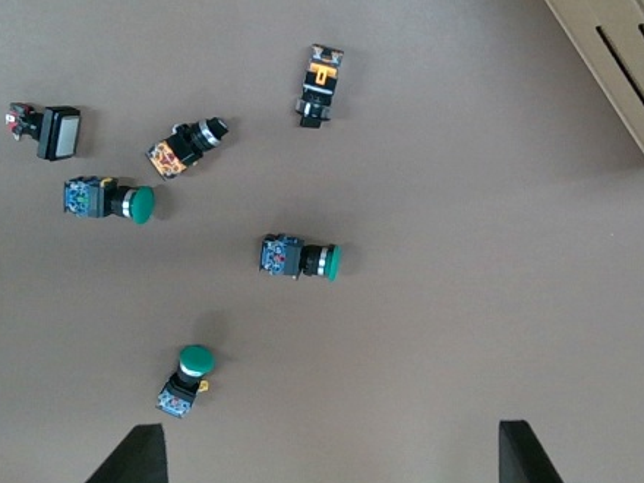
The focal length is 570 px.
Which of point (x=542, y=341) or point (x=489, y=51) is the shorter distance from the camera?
point (x=489, y=51)
